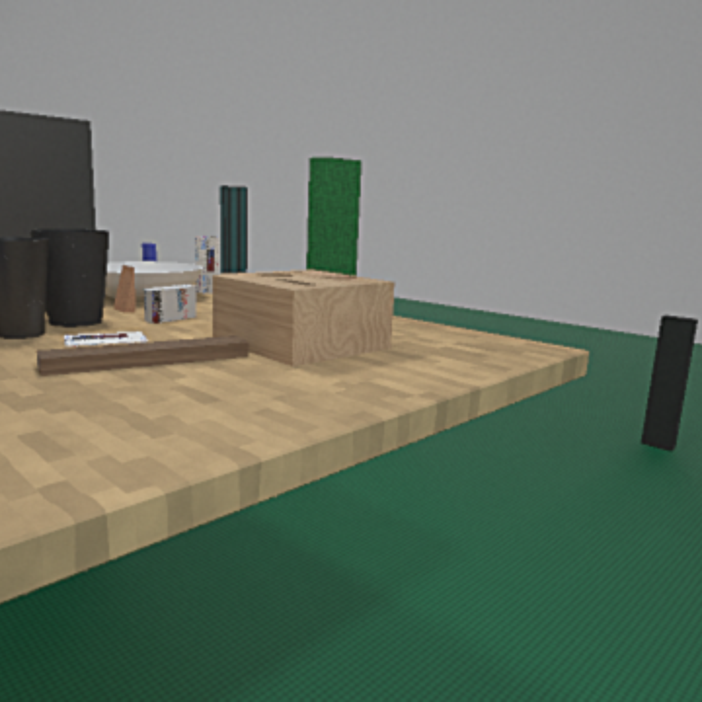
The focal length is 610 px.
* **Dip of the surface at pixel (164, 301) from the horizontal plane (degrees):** 90
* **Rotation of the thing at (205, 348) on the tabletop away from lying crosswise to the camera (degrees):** 32
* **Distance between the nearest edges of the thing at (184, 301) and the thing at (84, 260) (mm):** 47
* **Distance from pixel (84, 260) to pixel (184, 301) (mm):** 140
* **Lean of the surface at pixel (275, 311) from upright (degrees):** 0
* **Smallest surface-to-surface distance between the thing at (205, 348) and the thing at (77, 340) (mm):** 73
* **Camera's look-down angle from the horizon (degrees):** 13
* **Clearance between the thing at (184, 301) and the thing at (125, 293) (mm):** 72
